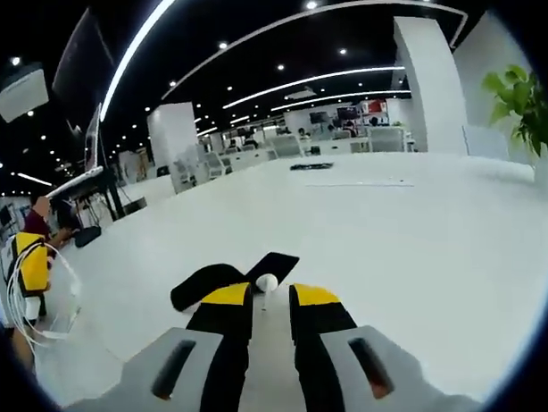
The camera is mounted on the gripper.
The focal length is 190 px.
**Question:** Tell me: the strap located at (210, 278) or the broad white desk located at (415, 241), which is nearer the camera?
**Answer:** The strap

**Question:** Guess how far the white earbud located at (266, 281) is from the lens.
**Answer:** About 13.7 centimeters

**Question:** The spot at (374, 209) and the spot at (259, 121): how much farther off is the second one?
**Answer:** About 469.8 centimeters

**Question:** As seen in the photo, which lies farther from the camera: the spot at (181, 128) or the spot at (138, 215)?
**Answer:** The spot at (181, 128)

